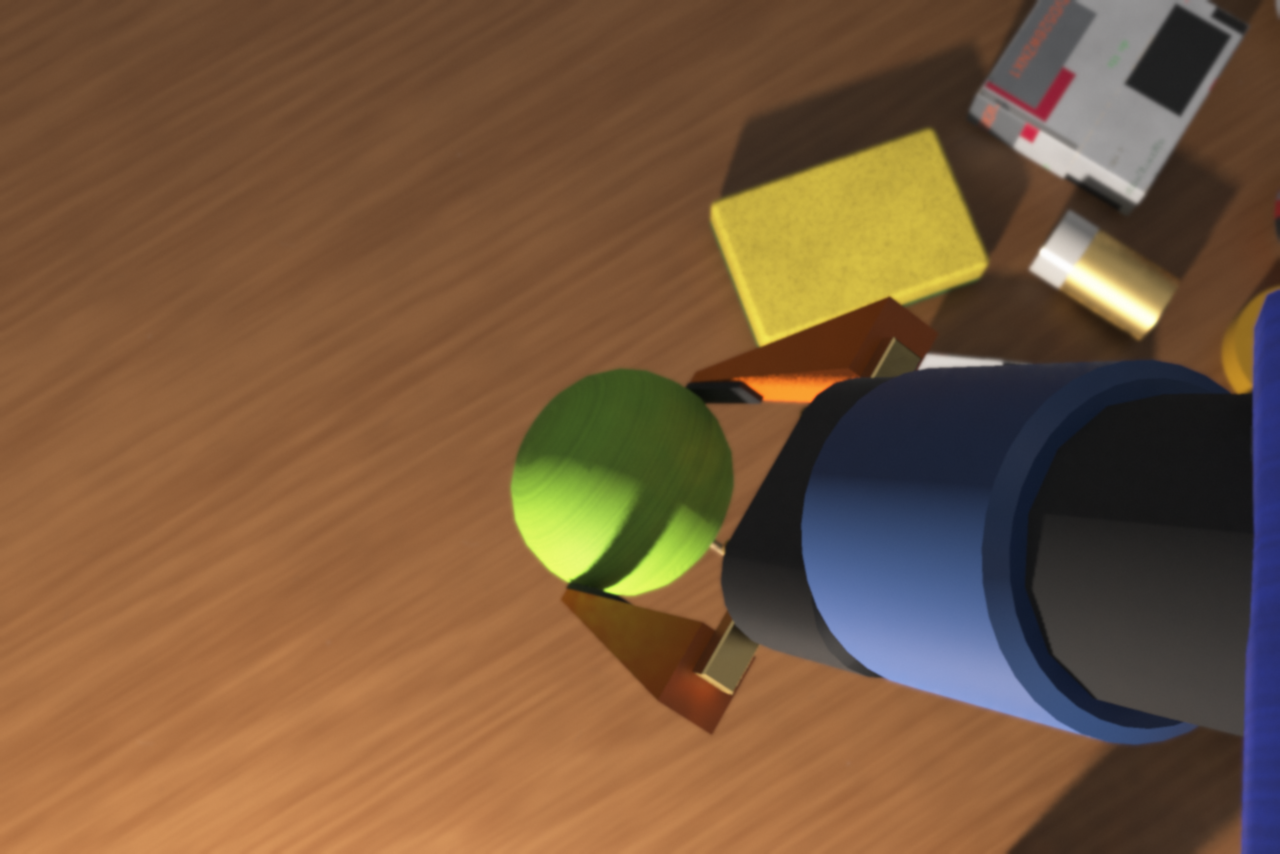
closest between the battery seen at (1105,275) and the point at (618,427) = point at (618,427)
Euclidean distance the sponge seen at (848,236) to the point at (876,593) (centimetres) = 53.1
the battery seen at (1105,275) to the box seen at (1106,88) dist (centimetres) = 9.2
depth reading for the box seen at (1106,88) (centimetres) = 82.7
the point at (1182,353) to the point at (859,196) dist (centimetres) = 17.1
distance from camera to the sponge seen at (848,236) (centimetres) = 81.8
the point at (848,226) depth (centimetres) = 81.9
